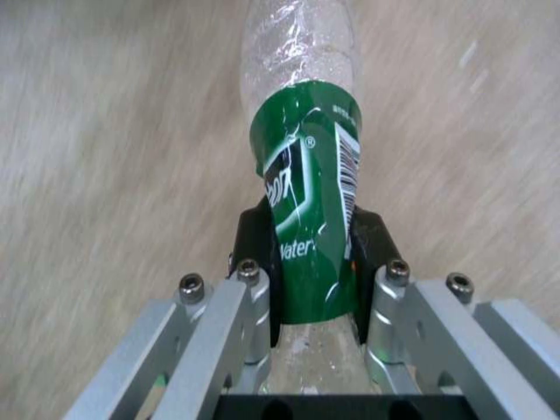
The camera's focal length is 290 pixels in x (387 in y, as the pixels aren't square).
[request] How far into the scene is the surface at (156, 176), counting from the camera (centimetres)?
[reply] 25.4
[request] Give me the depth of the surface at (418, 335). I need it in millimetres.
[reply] 75
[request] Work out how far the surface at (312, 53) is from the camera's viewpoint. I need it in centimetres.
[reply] 11.5
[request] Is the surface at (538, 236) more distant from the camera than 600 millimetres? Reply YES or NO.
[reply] NO
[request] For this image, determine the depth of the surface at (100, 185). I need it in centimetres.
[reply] 24.7
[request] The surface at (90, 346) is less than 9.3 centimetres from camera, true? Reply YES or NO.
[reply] NO
